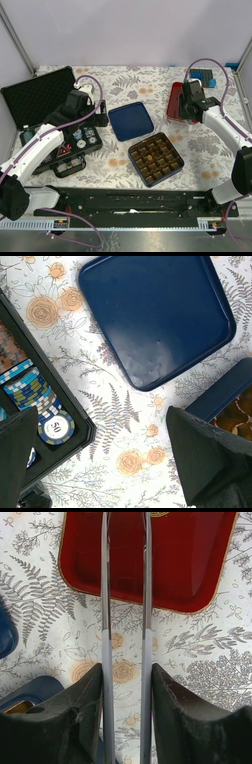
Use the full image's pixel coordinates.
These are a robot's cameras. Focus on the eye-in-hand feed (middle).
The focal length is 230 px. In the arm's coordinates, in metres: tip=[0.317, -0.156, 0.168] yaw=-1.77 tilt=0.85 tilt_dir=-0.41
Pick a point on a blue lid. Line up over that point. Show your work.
Blue lid: pixel (156, 314)
Where the gripper would land: (77, 393)
Gap right in the picture ~ 0.110 m
Gap up in the picture ~ 0.110 m
Picture right, in the arm's axes = (cos(yaw), sin(yaw)) = (cos(-1.77), sin(-1.77)) = (-0.198, -0.980)
Picture up, in the arm's axes = (-sin(yaw), cos(yaw)) = (0.980, -0.198)
Move = gap right * picture right + gap up * picture up = 0.110 * (-0.198, -0.980) + 0.110 * (0.980, -0.198) = (0.086, -0.130) m
New position = tip + move = (0.317, -0.156) + (0.086, -0.130) = (0.403, -0.286) m
Length of the move = sqrt(0.086**2 + (-0.130)**2) = 0.156 m
Lined up before the move (within 0.02 m)? 0.156 >= 0.02, so no
